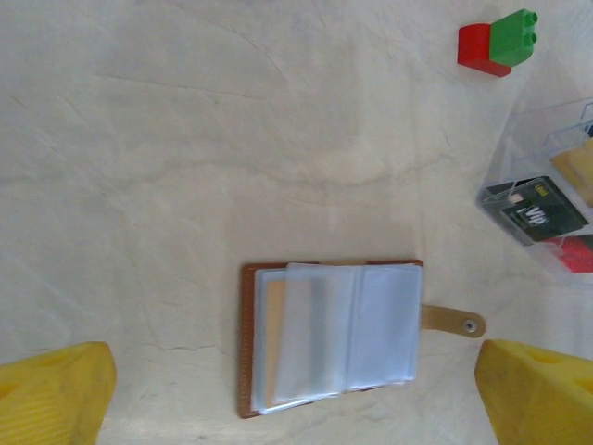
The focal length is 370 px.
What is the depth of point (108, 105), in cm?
20.1
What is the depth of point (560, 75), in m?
0.400
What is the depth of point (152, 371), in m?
0.217
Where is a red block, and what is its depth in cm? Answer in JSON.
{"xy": [473, 55], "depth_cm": 31.9}
